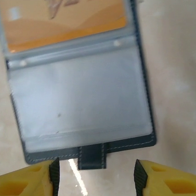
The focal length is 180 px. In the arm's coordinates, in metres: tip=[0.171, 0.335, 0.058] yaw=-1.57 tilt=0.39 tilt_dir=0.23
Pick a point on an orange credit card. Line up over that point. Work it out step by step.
Orange credit card: pixel (64, 22)
Spot straight below the gripper: (101, 143)
Gap right in the image ≈ -0.027 m
Gap up in the image ≈ 0.089 m
Image right, in the arm's axes = (cos(yaw), sin(yaw)) = (cos(-1.57), sin(-1.57)) = (0.001, -1.000)
Image up, in the arm's axes = (-sin(yaw), cos(yaw)) = (1.000, 0.001)
Move = gap right × image right + gap up × image up = -0.027 × (0.001, -1.000) + 0.089 × (1.000, 0.001) = (0.089, 0.027) m
Target = tip + move = (0.171, 0.335) + (0.089, 0.027) = (0.260, 0.362) m
Distance to move = √(0.089² + 0.027²) = 0.093 m
Lined up before the move (within 0.02 m)? 0.093 ≥ 0.02, so no
